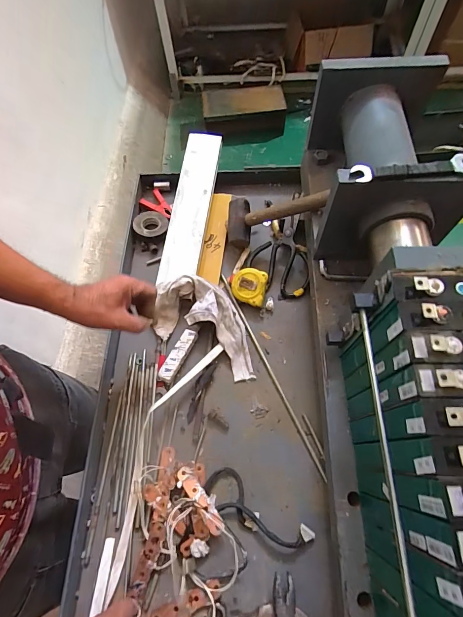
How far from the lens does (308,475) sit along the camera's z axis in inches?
20.92

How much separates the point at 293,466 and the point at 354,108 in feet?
2.040

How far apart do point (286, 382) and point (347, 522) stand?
0.225m

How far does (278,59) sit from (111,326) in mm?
2149

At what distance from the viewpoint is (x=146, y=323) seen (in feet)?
1.630

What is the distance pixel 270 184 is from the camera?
80.0cm

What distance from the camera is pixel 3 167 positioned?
805 millimetres

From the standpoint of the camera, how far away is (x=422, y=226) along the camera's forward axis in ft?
1.529

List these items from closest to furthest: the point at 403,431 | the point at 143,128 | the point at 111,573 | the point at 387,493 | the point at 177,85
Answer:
the point at 403,431 < the point at 387,493 < the point at 111,573 < the point at 143,128 < the point at 177,85

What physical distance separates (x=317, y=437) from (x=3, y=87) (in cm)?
116.4

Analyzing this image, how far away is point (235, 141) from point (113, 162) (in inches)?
31.70

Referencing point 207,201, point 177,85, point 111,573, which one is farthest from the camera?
point 177,85

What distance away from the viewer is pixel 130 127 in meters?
1.638

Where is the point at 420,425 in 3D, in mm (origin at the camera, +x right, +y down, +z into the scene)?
(166, 102, 288)

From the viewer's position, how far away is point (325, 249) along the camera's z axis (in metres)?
0.563

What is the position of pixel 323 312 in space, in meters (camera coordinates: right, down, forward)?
(0.157, 0.006, 0.560)

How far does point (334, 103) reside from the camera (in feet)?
2.321

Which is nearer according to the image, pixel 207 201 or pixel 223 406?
pixel 223 406

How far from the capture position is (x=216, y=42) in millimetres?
2047

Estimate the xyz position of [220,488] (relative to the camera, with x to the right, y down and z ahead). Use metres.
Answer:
(-0.017, 0.289, 0.527)

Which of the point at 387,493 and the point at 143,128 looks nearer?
the point at 387,493

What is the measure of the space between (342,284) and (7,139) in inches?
34.69

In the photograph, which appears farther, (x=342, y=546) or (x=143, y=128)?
(x=143, y=128)
